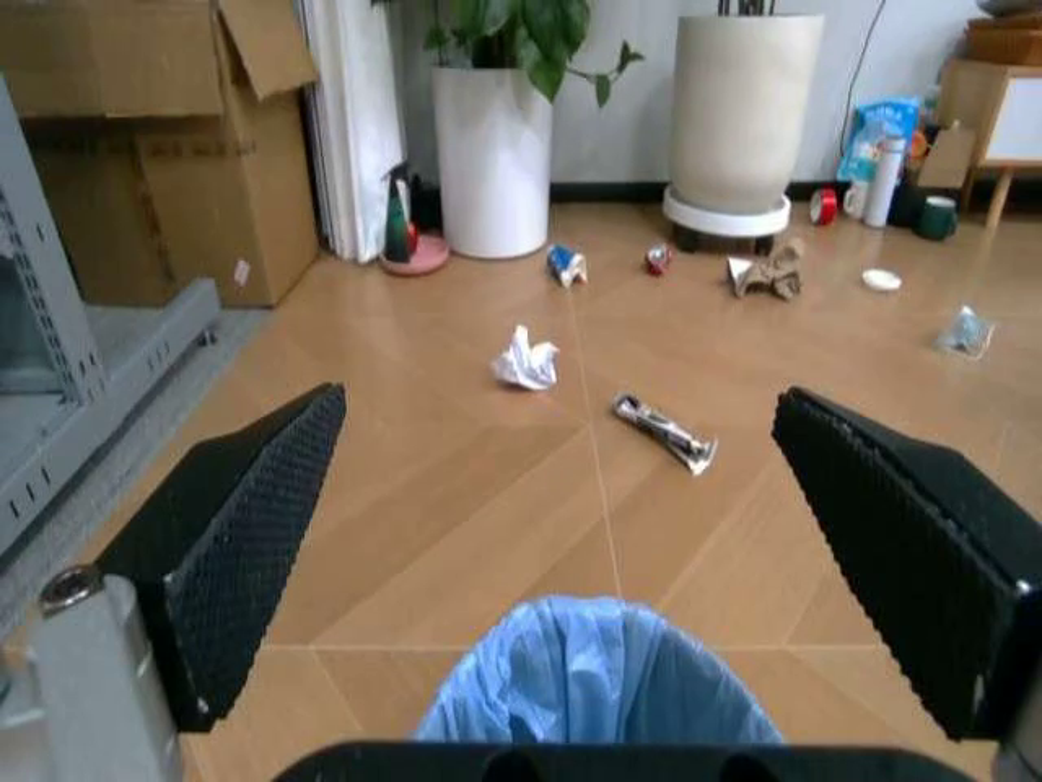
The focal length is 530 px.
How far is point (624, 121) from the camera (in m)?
1.987
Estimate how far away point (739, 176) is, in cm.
153.0
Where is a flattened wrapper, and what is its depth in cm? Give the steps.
Position in the image: (666, 432)
Edges: (610, 405), (710, 461)
Span in pixels = sqrt((710 - 610)^2 + (461 - 405)^2) = 115 px
Physical span ≈ 20.1 cm
Depth = focal length * physical span / span in pixels = 530 * 20.1 / 115 = 92.6 cm
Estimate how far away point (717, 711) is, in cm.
34.9
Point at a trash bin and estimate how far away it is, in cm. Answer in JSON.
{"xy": [595, 675], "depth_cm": 37.9}
